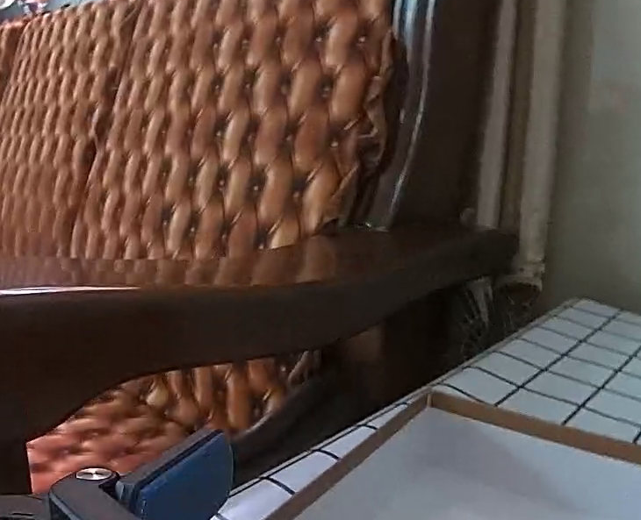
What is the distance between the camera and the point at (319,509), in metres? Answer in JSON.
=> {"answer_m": 0.253}
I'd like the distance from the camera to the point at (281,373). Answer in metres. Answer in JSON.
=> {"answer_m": 0.595}
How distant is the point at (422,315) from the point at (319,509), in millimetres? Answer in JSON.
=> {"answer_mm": 357}
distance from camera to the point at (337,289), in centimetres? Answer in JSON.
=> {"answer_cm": 43.7}
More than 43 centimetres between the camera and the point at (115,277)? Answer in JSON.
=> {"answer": false}
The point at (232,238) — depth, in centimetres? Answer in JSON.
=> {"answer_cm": 65.4}
